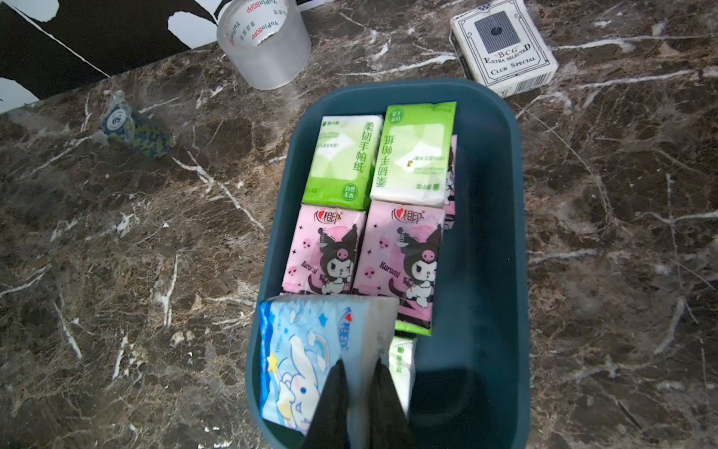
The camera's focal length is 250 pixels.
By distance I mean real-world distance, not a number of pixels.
how far the point at (x=544, y=258) from the point at (x=571, y=24) -> ~22.4 centimeters
Find the depth of the point at (x=571, y=24). -> Around 24.8 centimeters.
Compute the depth of the point at (x=584, y=73) in camera coordinates. -> Its depth is about 23.3 centimeters.
Distance of the point at (x=544, y=258) from the lens? -> 20.2 centimeters.
farther from camera: the point at (x=466, y=324) or the point at (x=347, y=419)? -> I think the point at (x=466, y=324).
Could you estimate how far the point at (x=208, y=173) is from the camera? -> It's roughly 30.2 centimeters from the lens.
